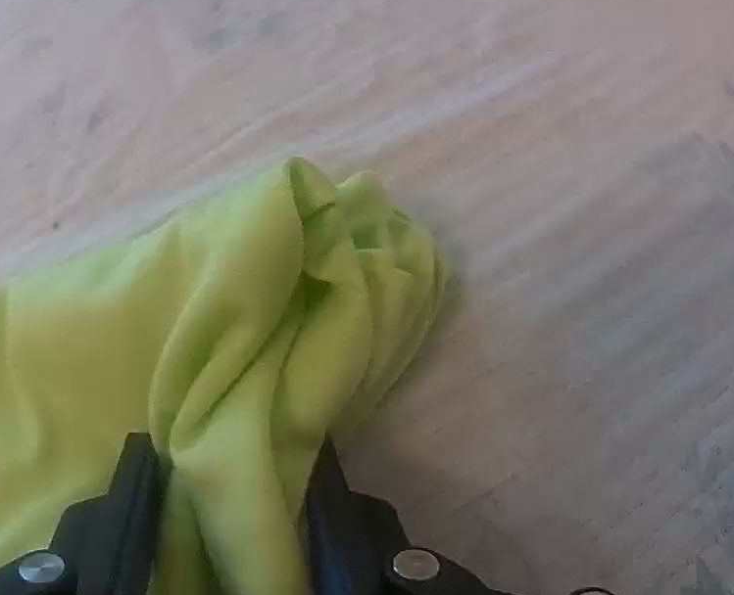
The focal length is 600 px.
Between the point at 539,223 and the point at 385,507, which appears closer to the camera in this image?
the point at 385,507

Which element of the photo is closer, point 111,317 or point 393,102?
point 111,317

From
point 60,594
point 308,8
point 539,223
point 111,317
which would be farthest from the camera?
point 308,8

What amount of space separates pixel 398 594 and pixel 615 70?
15.4cm

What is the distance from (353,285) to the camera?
11.0cm

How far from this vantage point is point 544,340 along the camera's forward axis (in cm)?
13.0

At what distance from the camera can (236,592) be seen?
0.09 m

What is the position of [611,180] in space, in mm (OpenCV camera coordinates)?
(64, -29, 145)

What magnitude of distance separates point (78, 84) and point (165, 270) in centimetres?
14.2

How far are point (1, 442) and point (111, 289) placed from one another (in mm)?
44

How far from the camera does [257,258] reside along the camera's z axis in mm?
100

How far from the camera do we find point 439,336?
0.443ft

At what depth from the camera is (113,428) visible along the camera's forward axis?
10.9cm

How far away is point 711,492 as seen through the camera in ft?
0.35

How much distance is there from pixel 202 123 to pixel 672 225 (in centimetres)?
14.0

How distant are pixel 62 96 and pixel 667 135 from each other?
0.694 feet

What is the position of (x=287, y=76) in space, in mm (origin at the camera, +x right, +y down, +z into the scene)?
(-23, -70, 182)

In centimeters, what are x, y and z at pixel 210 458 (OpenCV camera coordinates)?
(-2.4, 2.6, 9.2)

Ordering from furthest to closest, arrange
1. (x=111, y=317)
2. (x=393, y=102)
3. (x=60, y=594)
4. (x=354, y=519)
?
(x=393, y=102)
(x=111, y=317)
(x=354, y=519)
(x=60, y=594)

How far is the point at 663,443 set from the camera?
115 mm

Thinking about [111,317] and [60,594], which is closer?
[60,594]

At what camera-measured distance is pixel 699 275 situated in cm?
13.0

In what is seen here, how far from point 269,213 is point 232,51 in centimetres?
12.1
